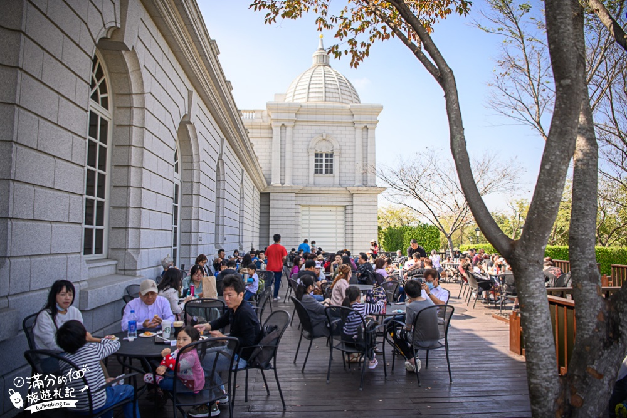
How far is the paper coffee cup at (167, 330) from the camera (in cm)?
443.8
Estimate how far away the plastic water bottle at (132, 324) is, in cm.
447.3
